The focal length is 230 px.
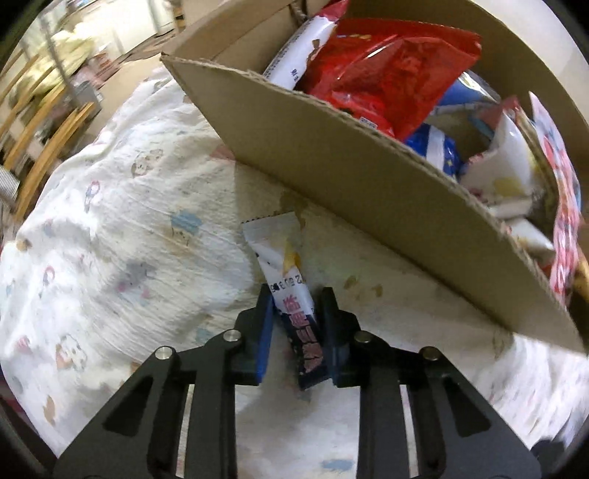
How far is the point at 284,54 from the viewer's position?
8.6cm

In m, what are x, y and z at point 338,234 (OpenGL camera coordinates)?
(0.024, 0.001, -0.126)

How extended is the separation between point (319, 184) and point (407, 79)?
72mm

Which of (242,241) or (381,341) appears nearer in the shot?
(381,341)

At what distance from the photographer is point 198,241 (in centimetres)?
11.8

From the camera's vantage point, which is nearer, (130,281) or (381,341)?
(381,341)

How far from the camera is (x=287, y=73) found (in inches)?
3.60

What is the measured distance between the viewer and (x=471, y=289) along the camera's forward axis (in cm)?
8.9

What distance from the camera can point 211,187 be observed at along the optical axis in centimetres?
12.9

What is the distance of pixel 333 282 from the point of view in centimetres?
11.9

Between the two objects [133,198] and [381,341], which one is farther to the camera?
[133,198]

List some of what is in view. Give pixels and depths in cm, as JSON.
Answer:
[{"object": "white-and-navy bar", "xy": [291, 287], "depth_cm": 10.4}, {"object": "bed", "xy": [121, 207], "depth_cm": 11.8}]

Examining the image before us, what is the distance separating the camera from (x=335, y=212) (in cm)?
12.2

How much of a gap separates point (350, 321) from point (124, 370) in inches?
5.21

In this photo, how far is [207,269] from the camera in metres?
0.114

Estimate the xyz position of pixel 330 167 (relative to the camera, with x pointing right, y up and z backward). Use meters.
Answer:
(0.011, 0.023, -0.072)

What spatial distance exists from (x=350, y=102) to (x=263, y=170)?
0.198 ft

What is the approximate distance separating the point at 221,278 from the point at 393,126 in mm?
120
